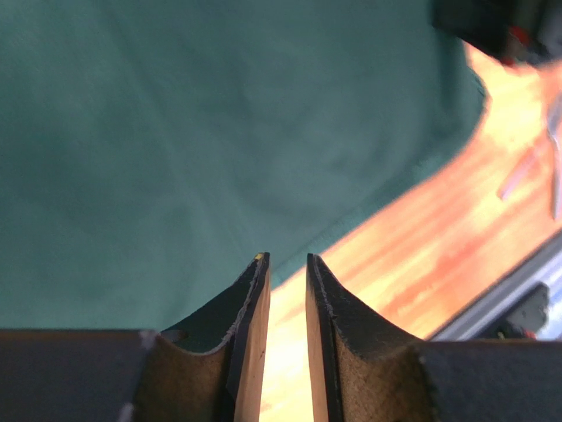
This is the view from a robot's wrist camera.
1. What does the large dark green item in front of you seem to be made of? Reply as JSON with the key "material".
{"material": "fabric"}
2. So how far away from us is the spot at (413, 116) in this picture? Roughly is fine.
approximately 286 mm
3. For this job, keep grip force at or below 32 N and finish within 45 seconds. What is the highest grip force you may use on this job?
32 N
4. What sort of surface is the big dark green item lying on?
An orange-brown, wood-like surface
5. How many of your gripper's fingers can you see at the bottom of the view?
Two
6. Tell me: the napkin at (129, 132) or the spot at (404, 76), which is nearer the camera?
the napkin at (129, 132)
